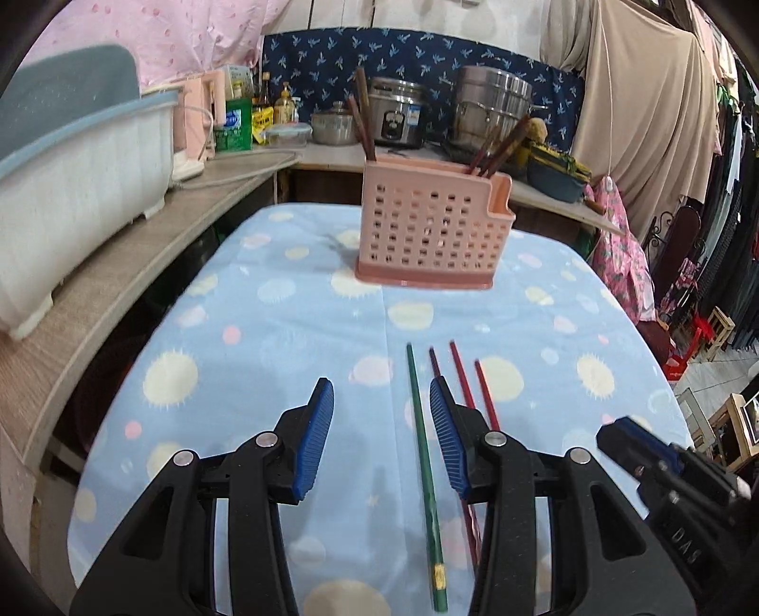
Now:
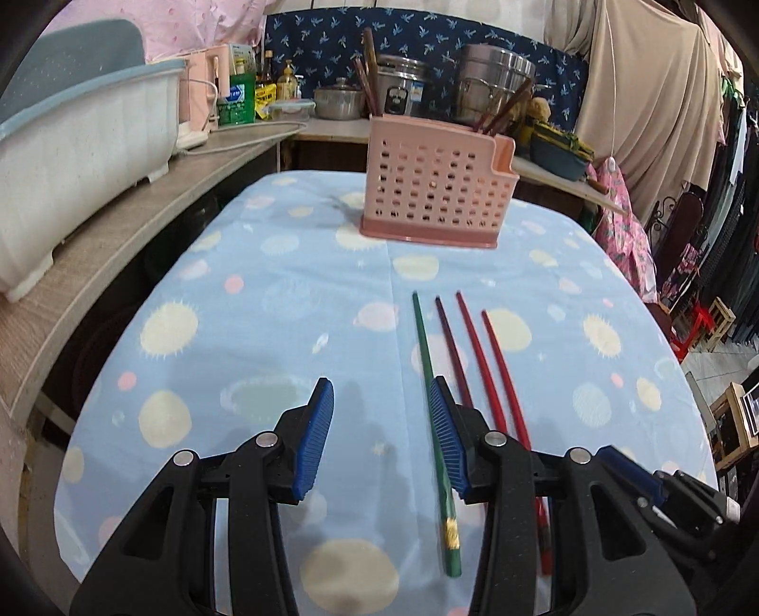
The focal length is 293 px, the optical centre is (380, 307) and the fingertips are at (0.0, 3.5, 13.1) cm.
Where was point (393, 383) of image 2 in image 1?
[386, 438]
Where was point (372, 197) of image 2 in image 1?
[367, 241]
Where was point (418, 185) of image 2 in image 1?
[413, 230]
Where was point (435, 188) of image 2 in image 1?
[430, 233]
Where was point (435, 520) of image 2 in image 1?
[425, 565]
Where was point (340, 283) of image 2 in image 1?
[336, 334]
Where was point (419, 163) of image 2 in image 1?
[414, 209]
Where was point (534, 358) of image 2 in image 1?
[526, 406]
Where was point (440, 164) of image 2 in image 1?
[435, 209]
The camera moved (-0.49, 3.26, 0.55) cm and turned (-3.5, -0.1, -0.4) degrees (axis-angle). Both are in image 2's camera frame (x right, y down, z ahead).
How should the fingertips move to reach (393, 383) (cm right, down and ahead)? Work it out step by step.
Match in image 1: (386, 438)
Lens distortion: too large to triangulate
Estimated depth ≈ 20.8 cm
Right of the camera ≈ 0.9 cm
Down from the camera ≈ 5.6 cm
From the fingertips = (right, down, depth) - fingertips = (0.9, 5.6, 20.8) - (0.0, 3.5, 13.1) = (0.9, 2.1, 7.7) cm
Between the fingers? no
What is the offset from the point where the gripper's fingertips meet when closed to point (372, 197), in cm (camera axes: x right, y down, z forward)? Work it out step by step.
Match in image 1: (367, 241)
Lens distortion: too large to triangulate
Estimated depth ≈ 32.0 cm
Right of the camera ≈ -1.0 cm
Down from the camera ≈ -12.6 cm
From the fingertips = (right, down, depth) - fingertips = (-1.0, -12.6, 32.0) - (0.0, 3.5, 13.1) = (-1.0, -16.1, 18.9) cm
Between the fingers? no
